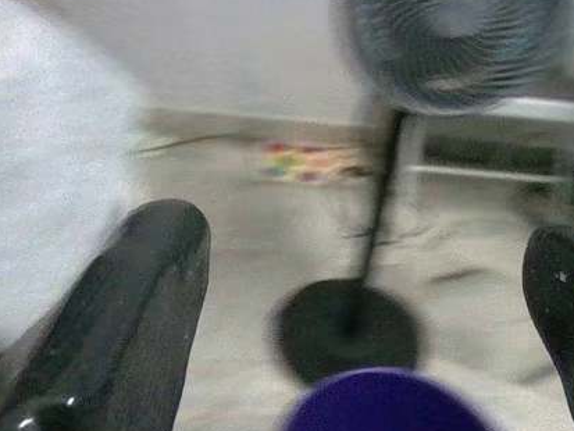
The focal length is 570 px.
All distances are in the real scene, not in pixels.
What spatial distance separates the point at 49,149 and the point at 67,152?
1.1 cm

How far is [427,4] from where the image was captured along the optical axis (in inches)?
24.23

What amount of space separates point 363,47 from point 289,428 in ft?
1.41

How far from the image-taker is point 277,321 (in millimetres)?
1082

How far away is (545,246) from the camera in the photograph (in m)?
0.09

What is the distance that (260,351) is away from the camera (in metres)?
1.04

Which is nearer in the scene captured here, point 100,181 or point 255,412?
point 100,181

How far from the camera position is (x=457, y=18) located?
614mm

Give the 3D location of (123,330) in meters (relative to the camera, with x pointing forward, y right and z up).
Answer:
(0.064, -0.018, -0.013)

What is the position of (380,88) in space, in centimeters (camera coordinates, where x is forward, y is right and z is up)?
(66.0, 11.0, 14.9)

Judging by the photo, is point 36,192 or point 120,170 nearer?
point 36,192

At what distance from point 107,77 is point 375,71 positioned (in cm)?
36.8

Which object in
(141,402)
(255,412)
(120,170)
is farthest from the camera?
(255,412)

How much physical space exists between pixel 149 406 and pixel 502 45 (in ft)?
2.15

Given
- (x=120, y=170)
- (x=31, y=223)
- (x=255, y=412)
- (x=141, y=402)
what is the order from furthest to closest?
(x=255, y=412)
(x=120, y=170)
(x=31, y=223)
(x=141, y=402)

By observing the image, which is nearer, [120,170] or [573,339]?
[573,339]

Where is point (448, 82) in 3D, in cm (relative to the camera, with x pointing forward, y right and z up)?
(65.3, 19.0, 15.6)

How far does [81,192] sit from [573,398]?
0.27 metres

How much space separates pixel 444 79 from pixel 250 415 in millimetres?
616

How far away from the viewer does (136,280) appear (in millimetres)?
72

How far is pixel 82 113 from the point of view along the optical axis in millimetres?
321

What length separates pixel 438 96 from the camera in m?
0.66

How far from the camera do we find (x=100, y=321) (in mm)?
65
